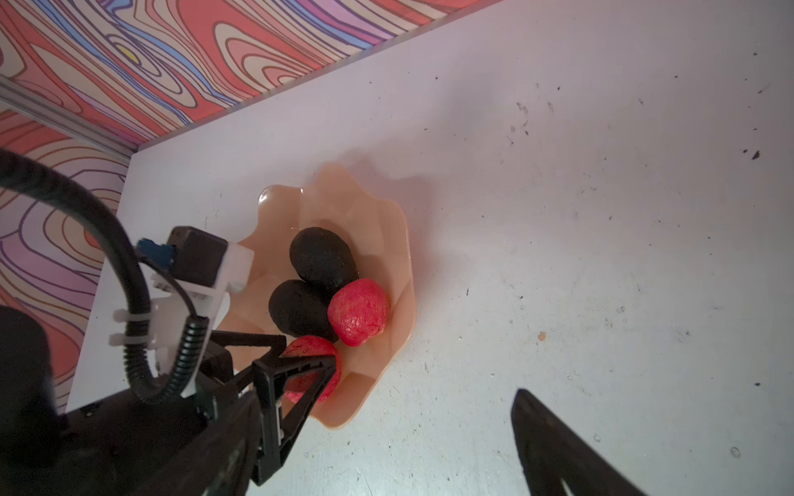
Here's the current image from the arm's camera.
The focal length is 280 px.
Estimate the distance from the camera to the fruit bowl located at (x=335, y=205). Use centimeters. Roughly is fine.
34
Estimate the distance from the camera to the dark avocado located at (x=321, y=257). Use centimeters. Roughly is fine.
30
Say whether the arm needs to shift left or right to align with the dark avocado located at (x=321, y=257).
left
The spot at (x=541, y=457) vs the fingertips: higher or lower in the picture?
lower
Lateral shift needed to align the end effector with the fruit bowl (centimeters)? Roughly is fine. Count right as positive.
-5
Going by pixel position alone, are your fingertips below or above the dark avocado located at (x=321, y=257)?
below
